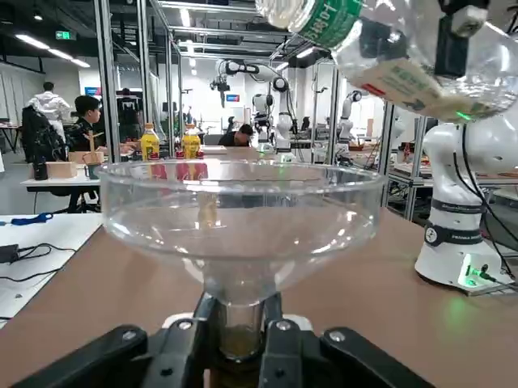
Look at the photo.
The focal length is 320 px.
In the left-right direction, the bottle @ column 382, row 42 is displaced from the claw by 0.116 metres right.
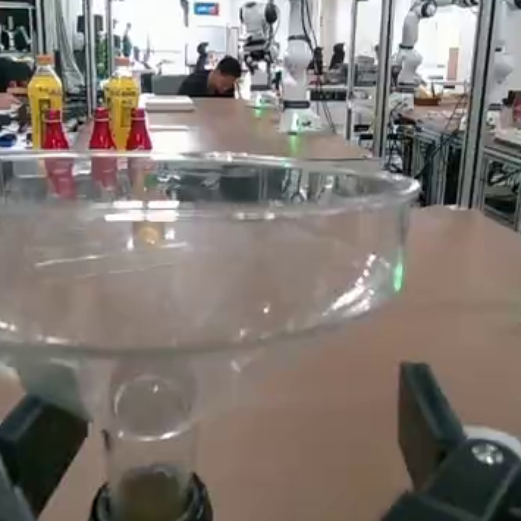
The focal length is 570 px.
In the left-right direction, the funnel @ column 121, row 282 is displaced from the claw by 0.015 metres left.
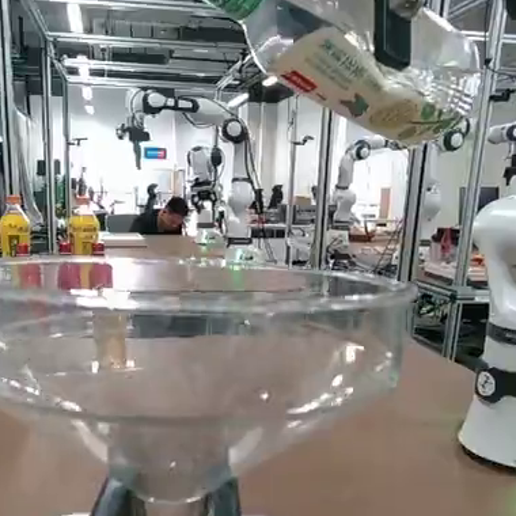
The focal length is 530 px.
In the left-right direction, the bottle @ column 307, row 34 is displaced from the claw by 0.077 metres right.
